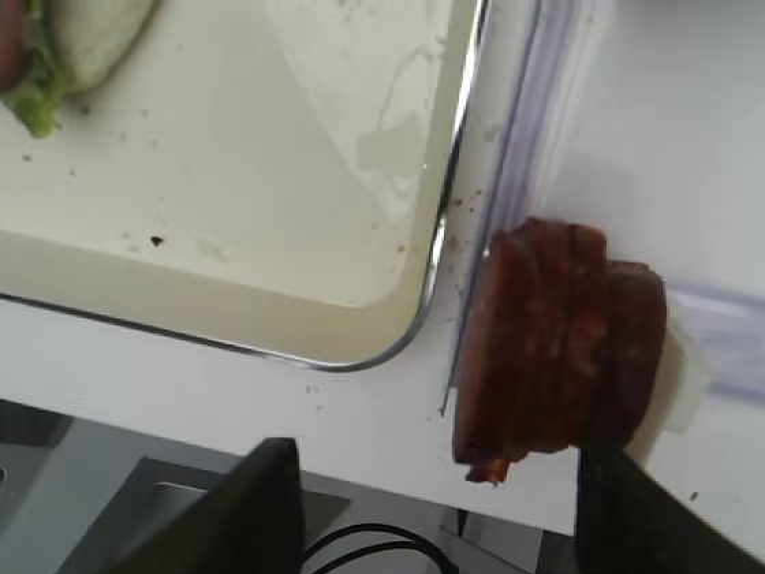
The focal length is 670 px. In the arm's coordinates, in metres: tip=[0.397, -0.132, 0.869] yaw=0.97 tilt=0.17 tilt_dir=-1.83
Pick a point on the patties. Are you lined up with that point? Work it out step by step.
Patties: at (560, 350)
Spot straight below the gripper: (464, 389)
Gap right in the picture ≈ 0.021 m
Gap up in the picture ≈ 0.010 m
Picture right, in the arm's axes = (cos(yaw), sin(yaw)) = (cos(0.97), sin(0.97)) = (0.565, 0.825)
Picture up, in the arm's axes = (-sin(yaw), cos(yaw)) = (-0.825, 0.565)
Move = gap right * picture right + gap up * picture up = 0.021 * (0.565, 0.825) + 0.010 * (-0.825, 0.565) = (0.004, 0.023) m
Goal = tip + move = (0.397, -0.132) + (0.004, 0.023) = (0.401, -0.109) m
Distance to move = sqrt(0.004^2 + 0.023^2) = 0.023 m
Lined up (within 0.02 m)? 0.023 >= 0.02, so no
